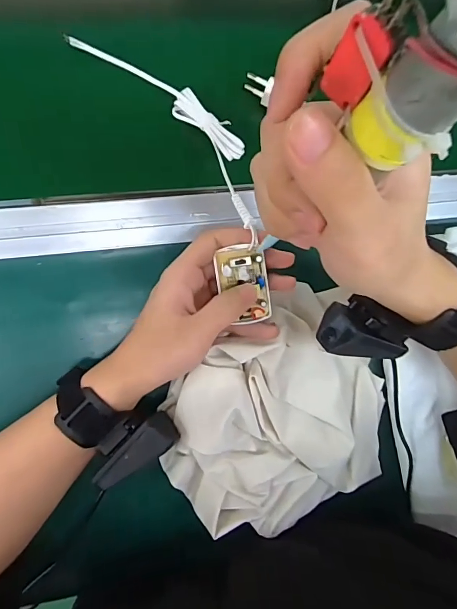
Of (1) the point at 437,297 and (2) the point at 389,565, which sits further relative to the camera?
(2) the point at 389,565

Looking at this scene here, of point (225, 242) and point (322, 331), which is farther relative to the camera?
point (225, 242)

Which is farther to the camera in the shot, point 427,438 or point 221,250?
point 427,438

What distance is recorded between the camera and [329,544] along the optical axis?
340 millimetres

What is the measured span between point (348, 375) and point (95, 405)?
0.707ft

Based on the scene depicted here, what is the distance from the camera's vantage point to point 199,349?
10.98 inches

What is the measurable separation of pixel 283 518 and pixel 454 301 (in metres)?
0.236

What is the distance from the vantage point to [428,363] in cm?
36.7

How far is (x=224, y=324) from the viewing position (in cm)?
28.2

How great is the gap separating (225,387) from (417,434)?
184 mm

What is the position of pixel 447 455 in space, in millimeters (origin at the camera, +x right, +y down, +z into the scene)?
(192, 133, 356)

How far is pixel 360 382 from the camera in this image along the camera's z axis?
1.197 ft

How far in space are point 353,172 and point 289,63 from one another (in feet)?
0.151

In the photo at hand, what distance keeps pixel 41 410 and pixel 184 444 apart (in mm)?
111

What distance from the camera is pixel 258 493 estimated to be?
13.33 inches

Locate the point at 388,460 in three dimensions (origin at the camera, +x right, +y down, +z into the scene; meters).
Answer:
(0.154, 0.150, 0.390)

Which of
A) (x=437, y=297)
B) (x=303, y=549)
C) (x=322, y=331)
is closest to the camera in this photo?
(x=437, y=297)

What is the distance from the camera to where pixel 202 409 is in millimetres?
320

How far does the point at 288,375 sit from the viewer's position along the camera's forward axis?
0.345 meters

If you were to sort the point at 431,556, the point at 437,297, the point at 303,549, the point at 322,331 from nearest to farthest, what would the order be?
the point at 437,297 < the point at 322,331 < the point at 431,556 < the point at 303,549

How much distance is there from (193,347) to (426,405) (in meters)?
0.229

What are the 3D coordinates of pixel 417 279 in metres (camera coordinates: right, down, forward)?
(0.094, -0.013, 0.201)

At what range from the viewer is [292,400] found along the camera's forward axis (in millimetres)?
345
